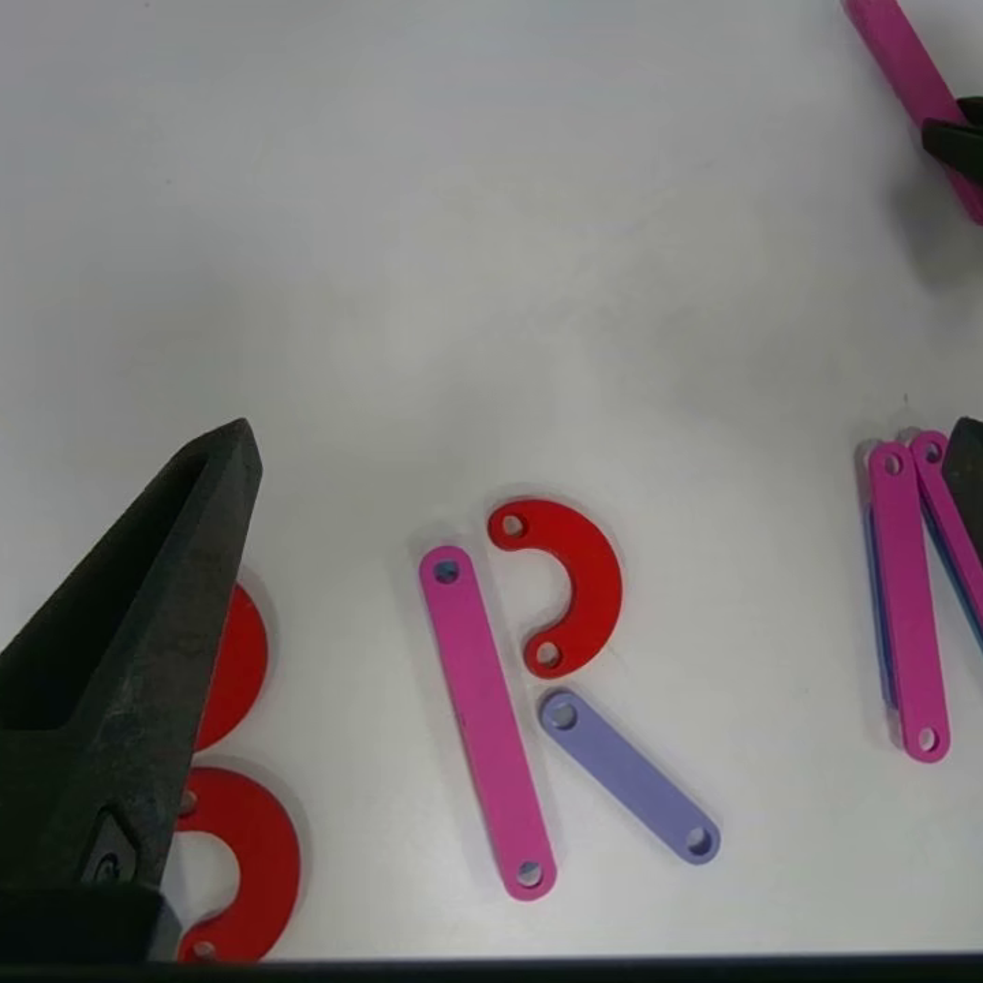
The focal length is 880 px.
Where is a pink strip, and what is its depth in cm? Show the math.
Pixel: (448, 575)
Opposite edges: (438, 547), (535, 897)
Size in the image = √((535 − 438)² + (897 − 547)²) = 363 px
Actual size ≈ 13.1 cm
Depth = focal length × actual size / size in the image = 880 × 13.1 / 363 = 31.8 cm
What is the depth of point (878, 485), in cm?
36.3
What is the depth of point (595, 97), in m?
0.376
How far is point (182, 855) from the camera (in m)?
0.303
